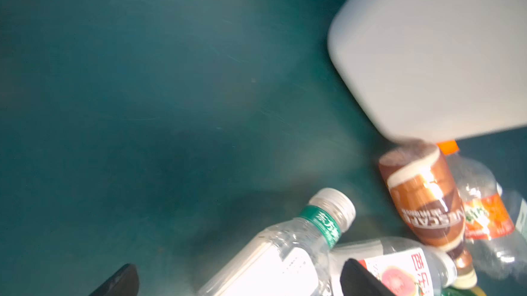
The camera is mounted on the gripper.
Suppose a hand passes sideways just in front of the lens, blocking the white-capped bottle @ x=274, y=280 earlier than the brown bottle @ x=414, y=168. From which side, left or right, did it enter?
Left
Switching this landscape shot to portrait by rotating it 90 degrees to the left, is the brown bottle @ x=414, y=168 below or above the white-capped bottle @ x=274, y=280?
Above
